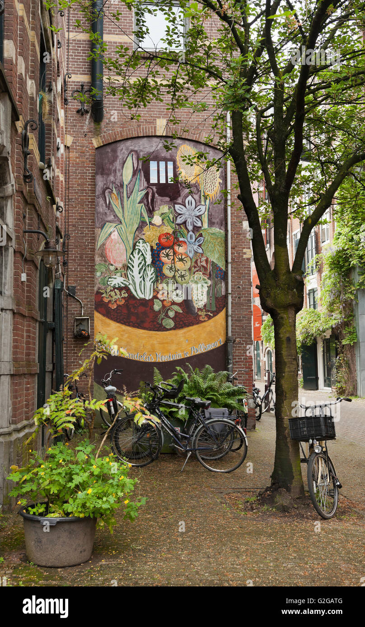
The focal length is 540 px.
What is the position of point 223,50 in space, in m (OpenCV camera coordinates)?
(0.61, -3.86, 7.90)

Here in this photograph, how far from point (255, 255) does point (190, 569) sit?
4.04 metres

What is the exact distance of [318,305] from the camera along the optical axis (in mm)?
26703

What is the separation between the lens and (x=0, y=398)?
608cm

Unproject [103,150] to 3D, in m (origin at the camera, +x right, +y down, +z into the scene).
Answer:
(-1.89, -3.91, 12.88)

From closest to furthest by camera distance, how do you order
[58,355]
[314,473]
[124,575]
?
1. [124,575]
2. [314,473]
3. [58,355]

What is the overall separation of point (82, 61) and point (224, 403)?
887 cm

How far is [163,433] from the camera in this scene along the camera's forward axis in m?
9.31

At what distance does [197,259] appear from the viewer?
42.2ft

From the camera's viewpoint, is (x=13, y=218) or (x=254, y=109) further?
(x=254, y=109)

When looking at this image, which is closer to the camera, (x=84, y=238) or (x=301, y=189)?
(x=301, y=189)

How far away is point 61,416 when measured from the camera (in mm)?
4602

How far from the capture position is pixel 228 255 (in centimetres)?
1298

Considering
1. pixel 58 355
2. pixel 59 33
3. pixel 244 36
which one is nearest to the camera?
pixel 244 36

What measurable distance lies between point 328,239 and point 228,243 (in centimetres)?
1410

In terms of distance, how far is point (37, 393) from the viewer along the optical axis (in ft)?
27.6

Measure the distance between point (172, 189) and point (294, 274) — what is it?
692cm

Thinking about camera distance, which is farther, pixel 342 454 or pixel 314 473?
pixel 342 454

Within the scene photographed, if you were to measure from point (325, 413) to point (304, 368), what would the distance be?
2125 cm

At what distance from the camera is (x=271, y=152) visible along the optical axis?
28.0 ft

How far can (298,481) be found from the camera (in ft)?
20.7

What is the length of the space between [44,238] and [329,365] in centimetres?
1856

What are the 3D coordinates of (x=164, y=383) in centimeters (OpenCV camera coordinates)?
(-31, 121, 927)
